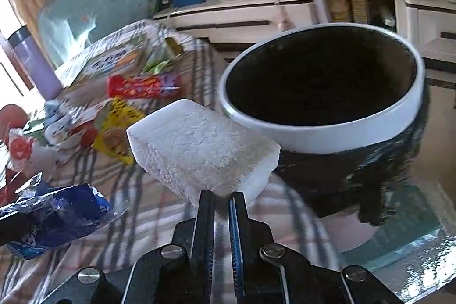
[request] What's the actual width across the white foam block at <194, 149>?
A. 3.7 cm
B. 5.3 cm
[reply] B.
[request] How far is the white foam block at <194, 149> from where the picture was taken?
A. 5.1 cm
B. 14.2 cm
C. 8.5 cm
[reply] B.
